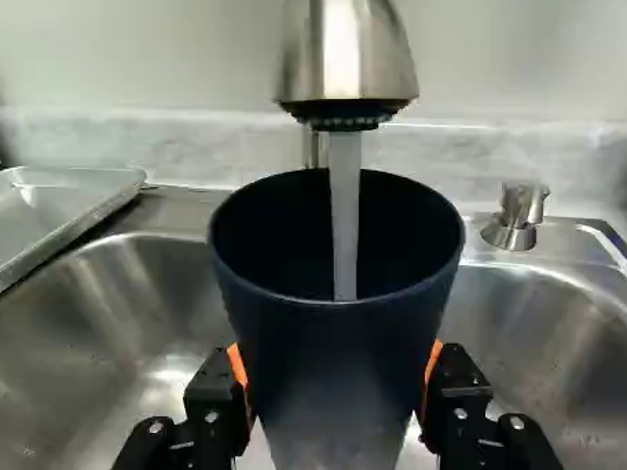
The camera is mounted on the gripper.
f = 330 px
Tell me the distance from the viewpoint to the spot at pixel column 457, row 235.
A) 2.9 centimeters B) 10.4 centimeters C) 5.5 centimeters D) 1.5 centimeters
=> B)
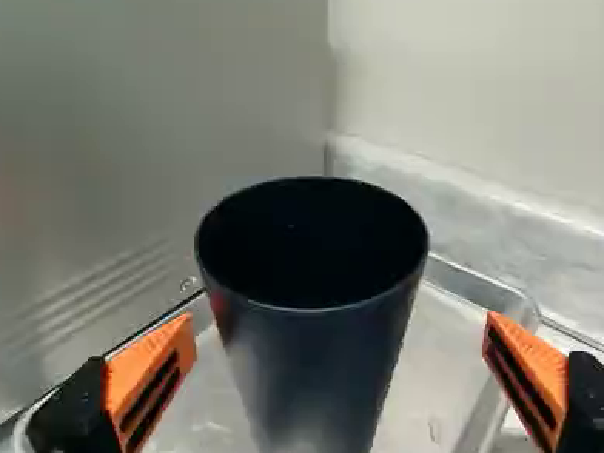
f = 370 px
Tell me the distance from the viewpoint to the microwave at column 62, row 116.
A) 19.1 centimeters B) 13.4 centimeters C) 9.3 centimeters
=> A)
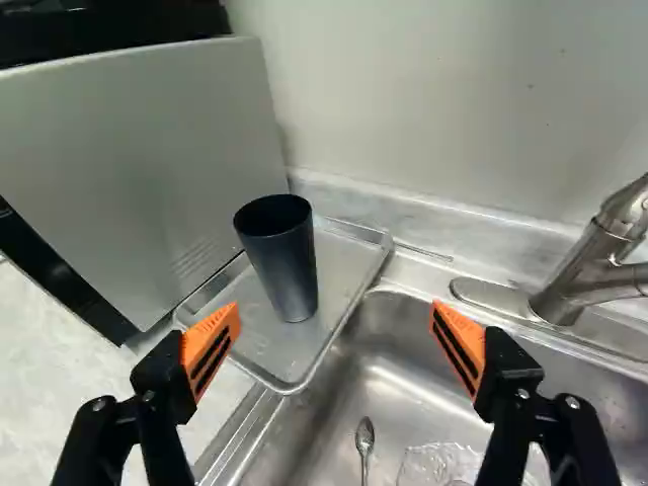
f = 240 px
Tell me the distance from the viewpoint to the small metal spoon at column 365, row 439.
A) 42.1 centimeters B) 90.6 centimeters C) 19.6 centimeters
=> A)
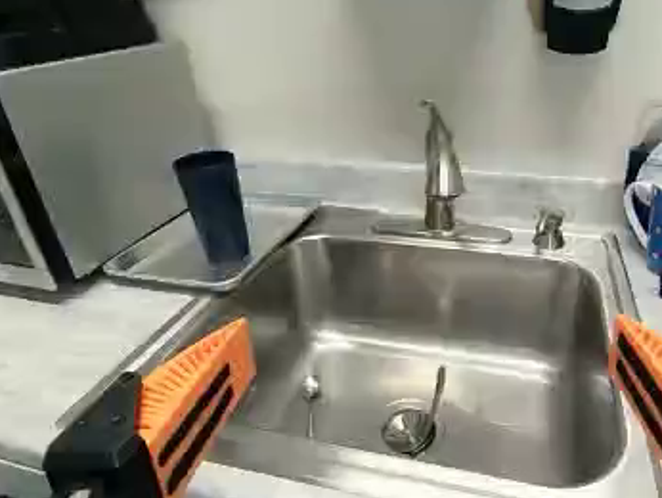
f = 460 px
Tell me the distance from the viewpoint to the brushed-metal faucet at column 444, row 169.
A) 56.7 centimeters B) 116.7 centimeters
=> A)
